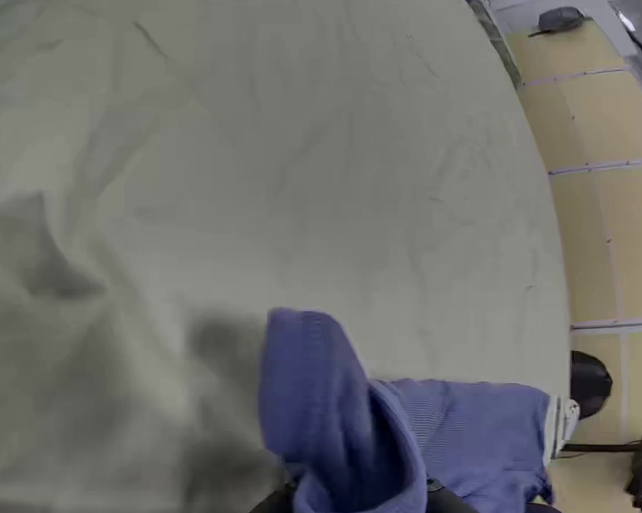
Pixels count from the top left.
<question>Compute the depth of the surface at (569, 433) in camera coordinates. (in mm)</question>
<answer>667 mm.</answer>
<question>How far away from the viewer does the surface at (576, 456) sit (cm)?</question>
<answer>88.5 cm.</answer>
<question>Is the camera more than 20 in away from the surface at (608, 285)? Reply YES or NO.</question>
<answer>YES.</answer>
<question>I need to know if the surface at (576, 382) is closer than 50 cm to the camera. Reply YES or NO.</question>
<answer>NO.</answer>
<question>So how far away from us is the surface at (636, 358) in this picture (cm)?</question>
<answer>89.5 cm.</answer>
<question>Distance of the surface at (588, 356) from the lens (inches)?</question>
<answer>37.3 in.</answer>
